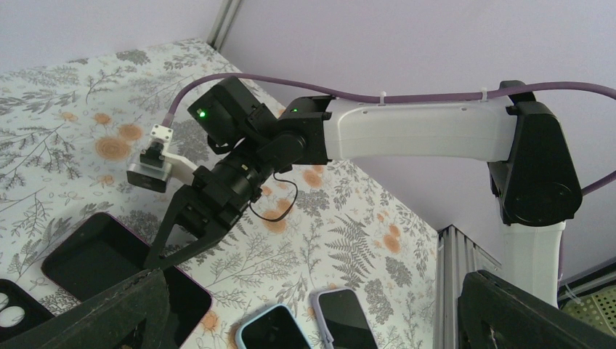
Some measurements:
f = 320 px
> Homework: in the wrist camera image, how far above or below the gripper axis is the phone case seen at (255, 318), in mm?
Around 226 millimeters down, I think.
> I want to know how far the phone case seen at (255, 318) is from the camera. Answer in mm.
It's roughly 354 millimeters from the lens.
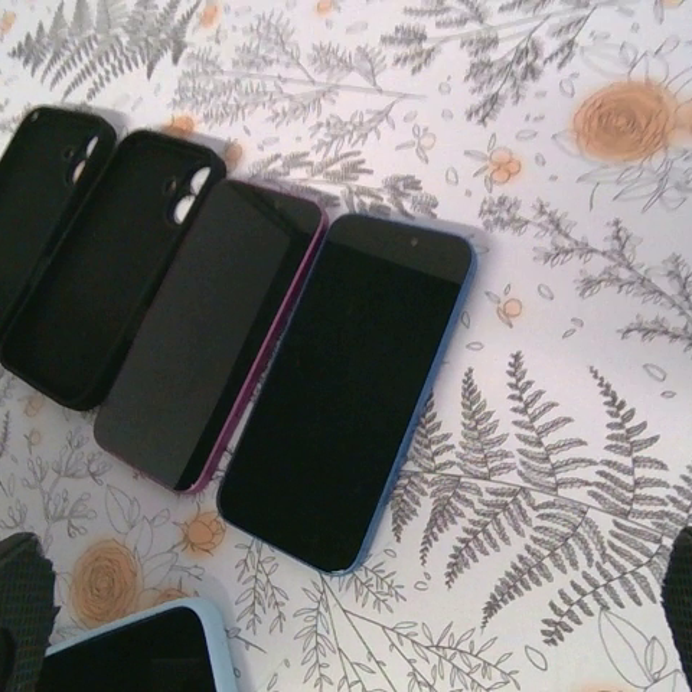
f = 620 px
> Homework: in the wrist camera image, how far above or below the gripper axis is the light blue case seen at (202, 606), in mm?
Around 134 millimeters down, I think.
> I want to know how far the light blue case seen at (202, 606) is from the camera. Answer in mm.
It's roughly 256 millimeters from the lens.
